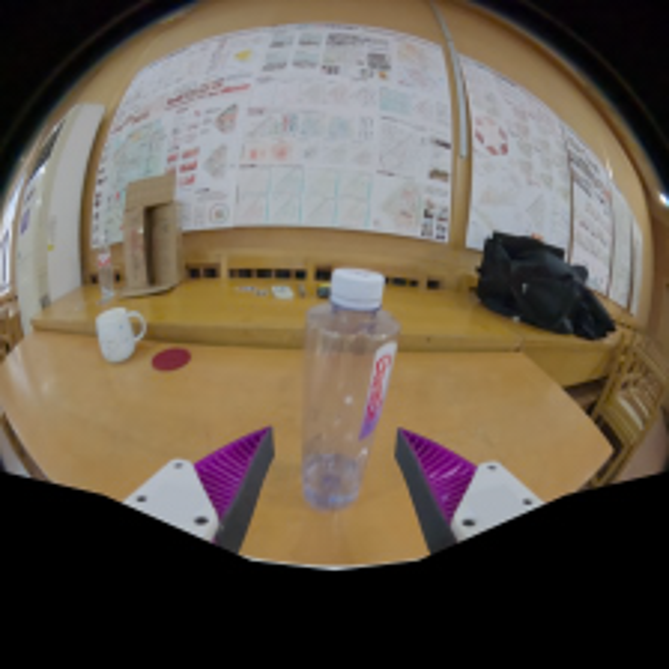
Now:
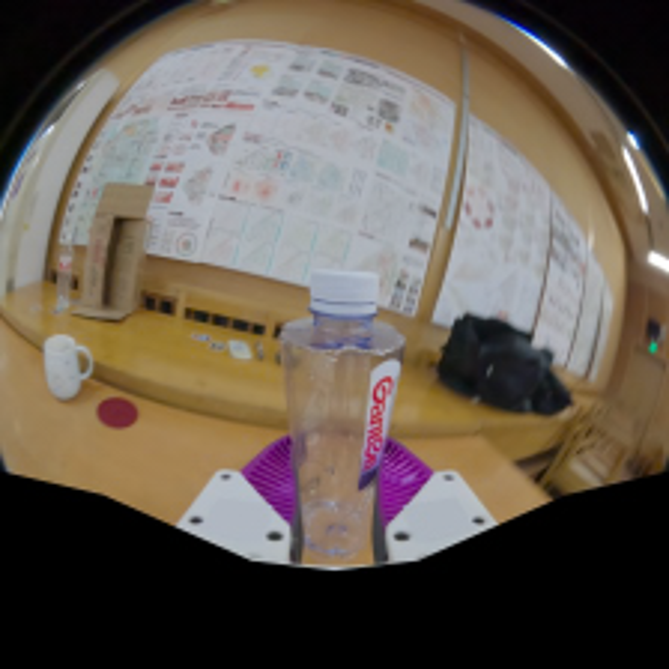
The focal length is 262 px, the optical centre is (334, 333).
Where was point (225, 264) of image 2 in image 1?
[258, 223]
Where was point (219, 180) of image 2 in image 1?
[236, 153]
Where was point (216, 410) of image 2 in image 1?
[263, 340]
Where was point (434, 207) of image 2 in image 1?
[446, 139]
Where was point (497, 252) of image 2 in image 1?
[518, 176]
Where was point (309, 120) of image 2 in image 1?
[304, 85]
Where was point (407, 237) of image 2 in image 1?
[426, 169]
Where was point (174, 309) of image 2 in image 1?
[218, 272]
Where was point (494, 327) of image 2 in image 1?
[524, 243]
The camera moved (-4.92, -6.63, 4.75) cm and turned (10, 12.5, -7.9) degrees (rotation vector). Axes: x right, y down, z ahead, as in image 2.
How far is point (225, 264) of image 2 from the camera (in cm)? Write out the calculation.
Match in image 1: (258, 223)
Lens distortion: too large to triangulate
Depth by eye ≈ 81.1 cm
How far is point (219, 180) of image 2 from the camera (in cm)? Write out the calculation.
Match in image 1: (236, 153)
Lens distortion: too large to triangulate
Depth by eye ≈ 72.4 cm
